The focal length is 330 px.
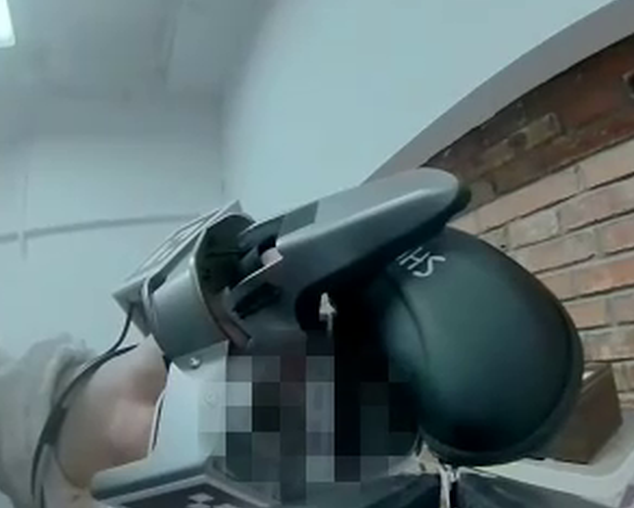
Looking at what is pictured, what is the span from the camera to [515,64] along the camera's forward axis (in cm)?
41.6

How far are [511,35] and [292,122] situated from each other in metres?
0.909

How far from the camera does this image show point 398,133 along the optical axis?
2.198ft

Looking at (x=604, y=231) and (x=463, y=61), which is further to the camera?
(x=463, y=61)

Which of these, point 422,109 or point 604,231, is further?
point 422,109

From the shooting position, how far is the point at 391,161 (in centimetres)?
72.6

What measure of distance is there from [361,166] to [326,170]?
0.197m

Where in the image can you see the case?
(467, 341)

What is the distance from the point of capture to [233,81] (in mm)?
2305

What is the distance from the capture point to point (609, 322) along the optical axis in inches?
14.51

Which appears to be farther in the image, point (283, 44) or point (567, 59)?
point (283, 44)

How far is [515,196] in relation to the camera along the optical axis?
1.805 feet

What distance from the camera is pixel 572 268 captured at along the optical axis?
0.438m

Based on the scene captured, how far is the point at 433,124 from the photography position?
0.587 metres

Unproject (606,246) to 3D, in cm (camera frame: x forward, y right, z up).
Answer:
(38.0, 43.7, 3.2)

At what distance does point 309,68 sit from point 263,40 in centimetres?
74.5

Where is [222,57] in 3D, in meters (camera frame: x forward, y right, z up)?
(2.398, -0.745, 1.381)

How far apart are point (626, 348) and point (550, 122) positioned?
1.384ft
